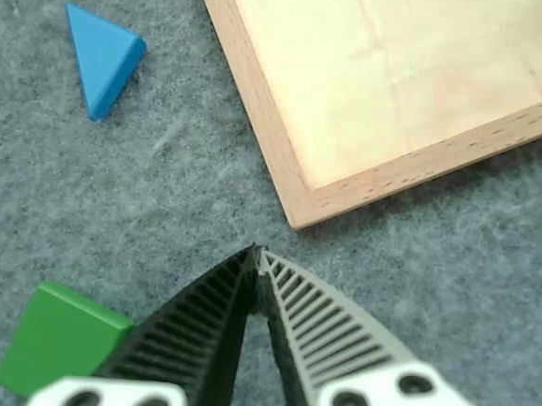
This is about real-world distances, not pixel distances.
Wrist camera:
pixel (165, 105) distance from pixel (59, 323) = 8.0 centimeters
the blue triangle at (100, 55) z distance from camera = 15.1 centimeters
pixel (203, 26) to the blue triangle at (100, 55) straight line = 3.8 centimeters
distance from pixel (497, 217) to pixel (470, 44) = 5.6 centimeters
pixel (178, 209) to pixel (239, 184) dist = 2.3 centimeters
